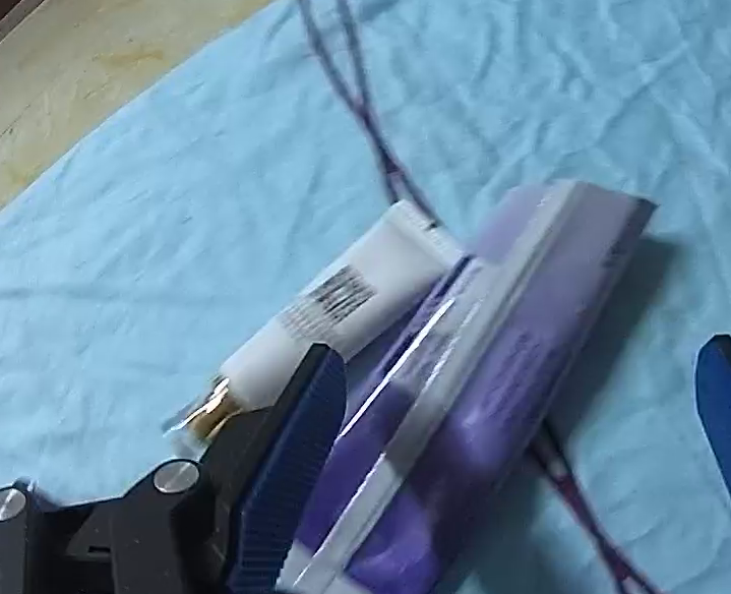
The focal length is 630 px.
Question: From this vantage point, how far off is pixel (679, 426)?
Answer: 5.0 in

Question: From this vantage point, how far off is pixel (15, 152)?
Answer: 62.3 in

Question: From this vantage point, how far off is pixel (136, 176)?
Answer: 8.4 in

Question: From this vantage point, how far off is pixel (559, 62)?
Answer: 6.9 in

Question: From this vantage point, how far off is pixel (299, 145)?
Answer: 7.6 in

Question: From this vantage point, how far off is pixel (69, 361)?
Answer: 7.6 in

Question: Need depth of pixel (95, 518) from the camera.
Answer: 3.3 in

